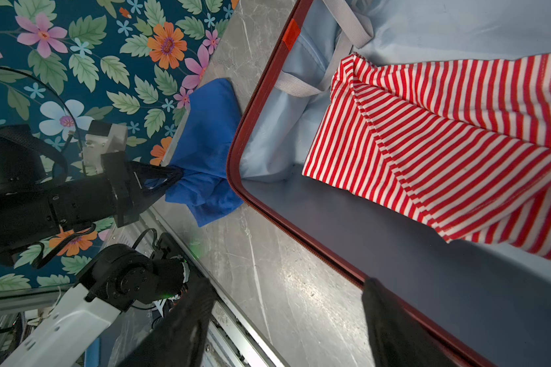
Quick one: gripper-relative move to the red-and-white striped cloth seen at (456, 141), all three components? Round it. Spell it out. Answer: Eighteen centimetres to the right / zero centimetres up / fifteen centimetres forward
